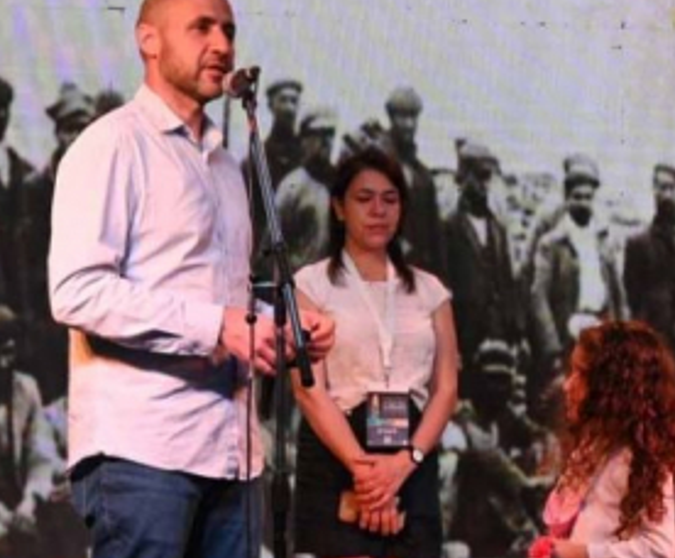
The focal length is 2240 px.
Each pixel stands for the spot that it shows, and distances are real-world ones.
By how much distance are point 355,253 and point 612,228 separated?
138cm

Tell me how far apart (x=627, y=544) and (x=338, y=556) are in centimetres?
117

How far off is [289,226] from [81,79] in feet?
2.34

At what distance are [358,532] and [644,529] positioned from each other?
3.79 ft

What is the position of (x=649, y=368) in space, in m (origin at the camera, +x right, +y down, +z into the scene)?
(0.60, 0.17, 4.29)

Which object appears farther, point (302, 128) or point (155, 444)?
point (302, 128)

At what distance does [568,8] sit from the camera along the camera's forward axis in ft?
21.3

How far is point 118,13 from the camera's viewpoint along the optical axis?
6267mm

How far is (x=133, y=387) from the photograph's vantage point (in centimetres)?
384

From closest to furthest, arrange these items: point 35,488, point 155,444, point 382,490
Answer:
point 155,444
point 382,490
point 35,488

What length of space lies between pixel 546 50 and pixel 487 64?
183 millimetres

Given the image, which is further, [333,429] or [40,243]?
[40,243]

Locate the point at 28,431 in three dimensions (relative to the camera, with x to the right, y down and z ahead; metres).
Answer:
(-0.86, 0.43, 6.22)

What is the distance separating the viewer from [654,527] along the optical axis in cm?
422

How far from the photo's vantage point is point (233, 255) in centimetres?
403

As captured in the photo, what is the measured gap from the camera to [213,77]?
3958mm

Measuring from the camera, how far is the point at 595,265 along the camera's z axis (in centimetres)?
649

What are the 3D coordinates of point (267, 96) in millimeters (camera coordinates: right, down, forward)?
(-196, -512, 6282)

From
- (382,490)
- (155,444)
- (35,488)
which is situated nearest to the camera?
(155,444)

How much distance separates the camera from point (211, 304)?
385cm

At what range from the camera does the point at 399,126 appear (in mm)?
6368

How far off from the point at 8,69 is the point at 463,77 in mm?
1290

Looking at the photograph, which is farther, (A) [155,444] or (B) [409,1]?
(B) [409,1]
